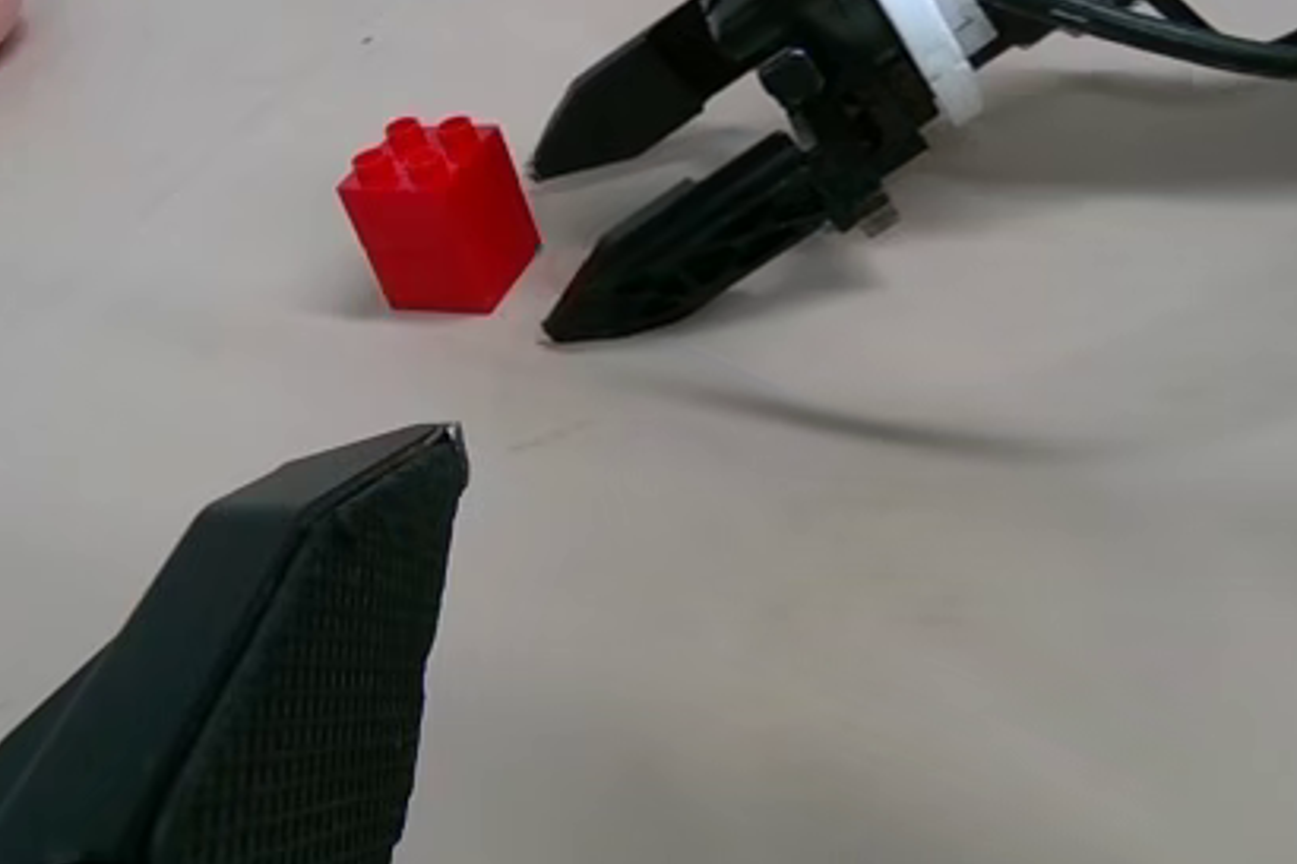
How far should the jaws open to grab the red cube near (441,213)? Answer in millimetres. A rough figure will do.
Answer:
43 mm
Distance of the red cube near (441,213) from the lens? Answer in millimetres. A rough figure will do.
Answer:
303 mm
